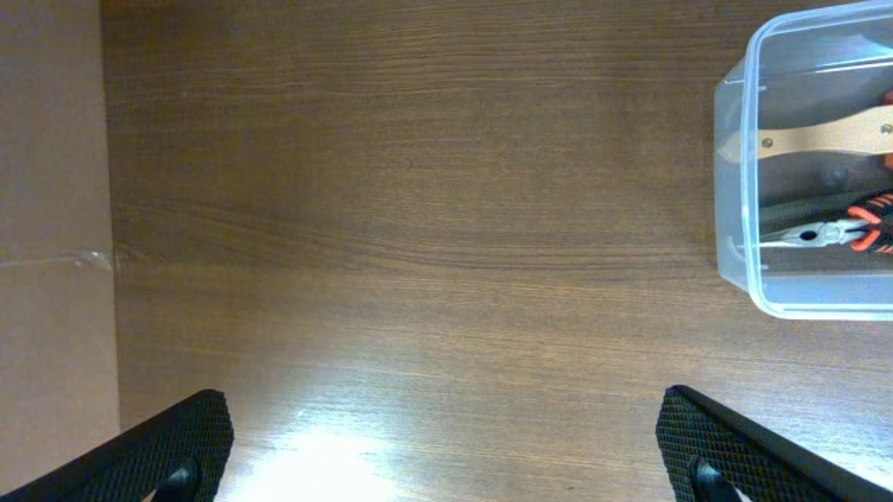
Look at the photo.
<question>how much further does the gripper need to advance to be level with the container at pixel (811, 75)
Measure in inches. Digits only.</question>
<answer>12.0</answer>
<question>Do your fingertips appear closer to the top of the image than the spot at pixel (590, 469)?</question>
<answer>yes</answer>
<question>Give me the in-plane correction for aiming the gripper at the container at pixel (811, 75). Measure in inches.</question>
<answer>right 11.1 and up 1.7</answer>
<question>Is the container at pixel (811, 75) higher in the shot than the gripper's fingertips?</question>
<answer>yes</answer>
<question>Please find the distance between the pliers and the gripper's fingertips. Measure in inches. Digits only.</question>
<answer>15.6</answer>
